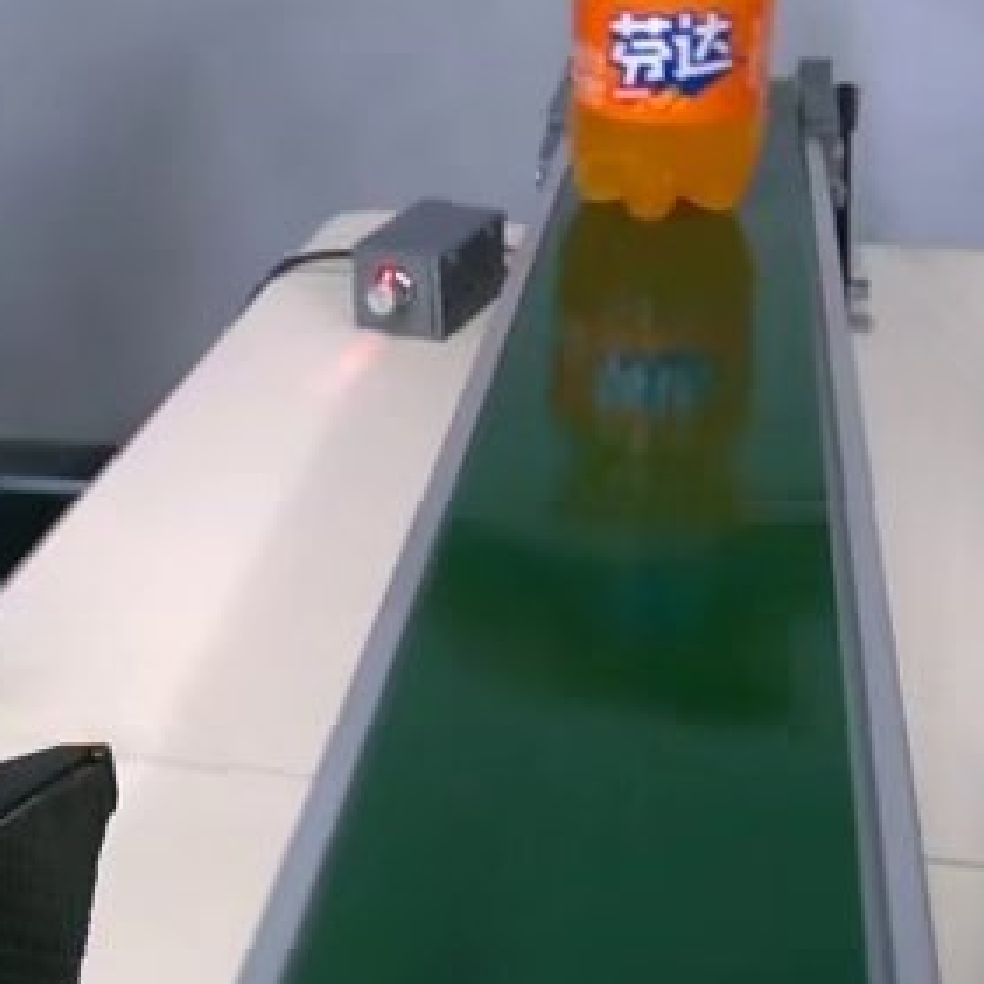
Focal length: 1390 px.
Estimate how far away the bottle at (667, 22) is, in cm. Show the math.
Actual span ≈ 5.9 cm
Edge pixels: (574, 18), (770, 27)
Span in pixels = √((770 - 574)² + (27 - 18)²) = 196 px
Depth = focal length · actual span / span in pixels = 1390 · 5.9 / 196 = 41.8 cm
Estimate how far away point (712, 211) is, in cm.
43.6
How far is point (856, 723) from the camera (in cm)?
21.6
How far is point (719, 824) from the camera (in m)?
0.197
